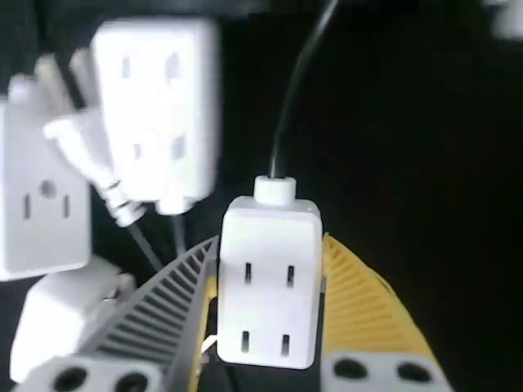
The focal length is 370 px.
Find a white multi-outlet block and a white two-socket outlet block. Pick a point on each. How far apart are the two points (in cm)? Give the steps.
White multi-outlet block: at (270, 273), depth: about 10.7 cm
White two-socket outlet block: at (44, 196), depth: about 11.4 cm
Difference across the image: about 7.2 cm
Depth difference = 11.4 - 10.7 = 0.7 cm
Total distance = sqrt(difference across the image^2 + depth difference^2) = sqrt(7.2^2 + 0.7^2) = 7.2 cm
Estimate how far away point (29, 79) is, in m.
0.121
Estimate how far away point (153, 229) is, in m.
0.142
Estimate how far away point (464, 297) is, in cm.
14.5
